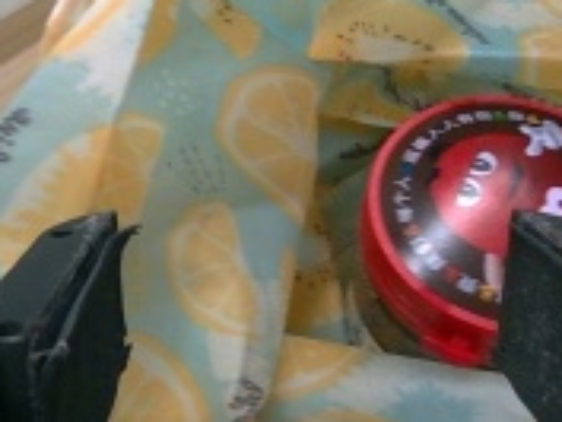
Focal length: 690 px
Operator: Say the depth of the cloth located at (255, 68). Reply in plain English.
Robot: Looking through the camera, the cloth located at (255, 68) is about 188 mm away.
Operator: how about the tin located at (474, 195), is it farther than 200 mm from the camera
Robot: No
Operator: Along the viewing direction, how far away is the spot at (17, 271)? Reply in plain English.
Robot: The distance between the lens and the spot at (17, 271) is 80 mm.
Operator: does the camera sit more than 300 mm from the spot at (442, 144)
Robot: No
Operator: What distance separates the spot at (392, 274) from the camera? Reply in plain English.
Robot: The camera is separated from the spot at (392, 274) by 148 mm.
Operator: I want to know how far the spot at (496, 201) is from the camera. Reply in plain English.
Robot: The z-distance from the camera to the spot at (496, 201) is 151 mm.
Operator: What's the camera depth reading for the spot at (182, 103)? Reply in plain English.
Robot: The z-distance from the camera to the spot at (182, 103) is 175 mm.
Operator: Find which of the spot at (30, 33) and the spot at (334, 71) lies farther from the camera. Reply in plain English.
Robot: Between the spot at (30, 33) and the spot at (334, 71), the object deeper in the scene is the spot at (30, 33).
